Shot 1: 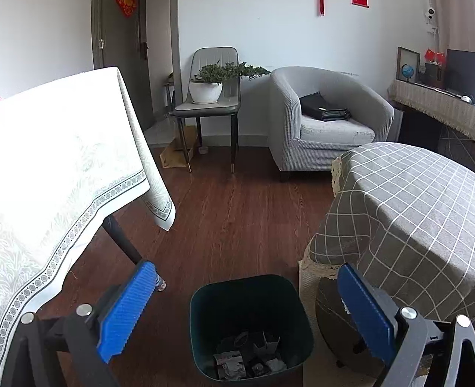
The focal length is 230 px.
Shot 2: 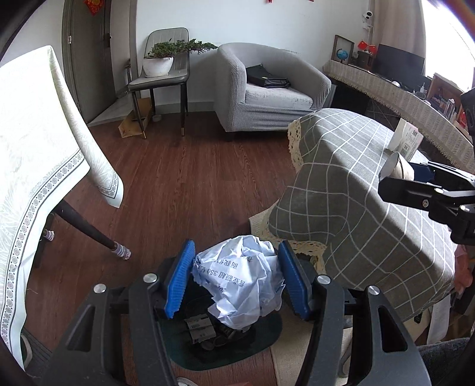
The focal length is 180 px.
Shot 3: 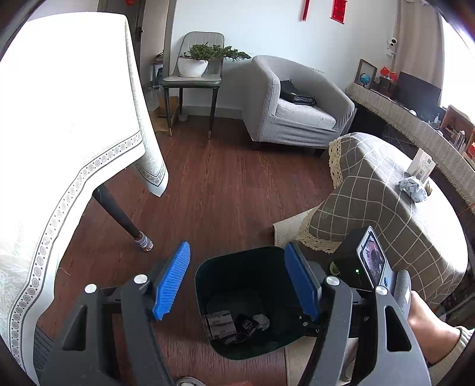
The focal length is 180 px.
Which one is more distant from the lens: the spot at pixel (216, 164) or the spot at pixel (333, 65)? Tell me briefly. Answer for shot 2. The spot at pixel (333, 65), I'd say.
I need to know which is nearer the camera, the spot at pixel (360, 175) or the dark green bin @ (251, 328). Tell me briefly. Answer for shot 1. The spot at pixel (360, 175), by the look of it.
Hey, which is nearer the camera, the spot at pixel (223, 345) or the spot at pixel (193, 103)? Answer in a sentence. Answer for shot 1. The spot at pixel (223, 345) is nearer.
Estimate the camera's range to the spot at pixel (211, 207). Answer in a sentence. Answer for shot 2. The spot at pixel (211, 207) sits about 80.0 cm away.
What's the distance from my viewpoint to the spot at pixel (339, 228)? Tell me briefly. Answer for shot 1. Roughly 36.7 cm.
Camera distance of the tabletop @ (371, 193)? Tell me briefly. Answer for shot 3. Roughly 24.8 cm from the viewpoint.
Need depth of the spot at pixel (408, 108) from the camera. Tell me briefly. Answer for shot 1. Maybe 128.4 cm.
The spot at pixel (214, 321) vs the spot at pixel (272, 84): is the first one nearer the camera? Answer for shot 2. Yes.
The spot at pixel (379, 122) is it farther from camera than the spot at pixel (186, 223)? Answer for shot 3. Yes.
